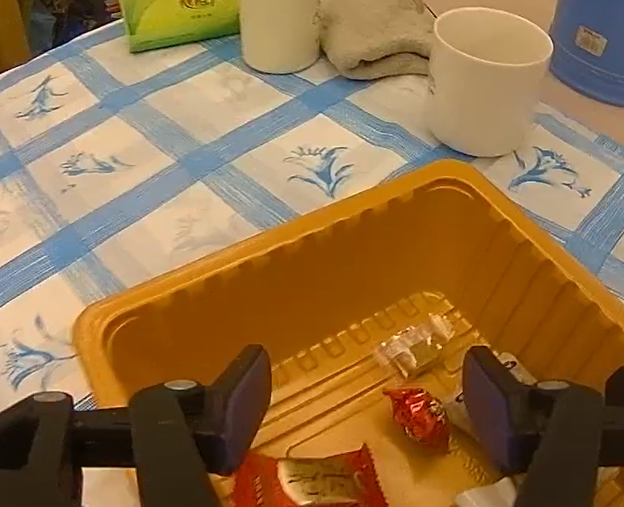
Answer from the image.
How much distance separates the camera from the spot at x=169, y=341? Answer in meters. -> ~0.265 meters
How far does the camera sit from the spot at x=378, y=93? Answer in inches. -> ~18.5 inches
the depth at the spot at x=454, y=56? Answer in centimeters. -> ~35.9 centimeters
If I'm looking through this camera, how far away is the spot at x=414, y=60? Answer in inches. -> ~18.8 inches
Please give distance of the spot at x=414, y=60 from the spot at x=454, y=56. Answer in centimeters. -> ~12.3 centimeters
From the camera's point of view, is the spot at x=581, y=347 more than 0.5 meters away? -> no
